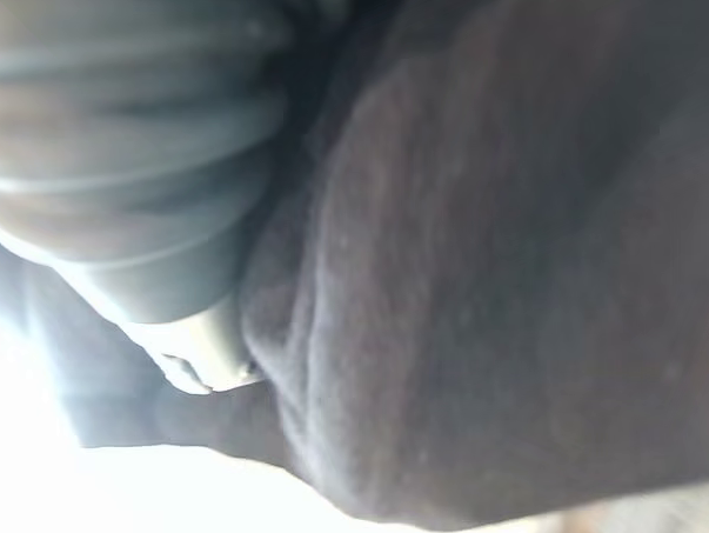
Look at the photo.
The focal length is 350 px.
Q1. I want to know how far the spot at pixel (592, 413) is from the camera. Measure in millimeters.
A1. 61 mm.

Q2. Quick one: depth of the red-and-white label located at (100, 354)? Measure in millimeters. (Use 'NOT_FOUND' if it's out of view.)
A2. NOT_FOUND

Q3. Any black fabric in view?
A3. Yes.

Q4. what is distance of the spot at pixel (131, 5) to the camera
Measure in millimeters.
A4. 57 mm.

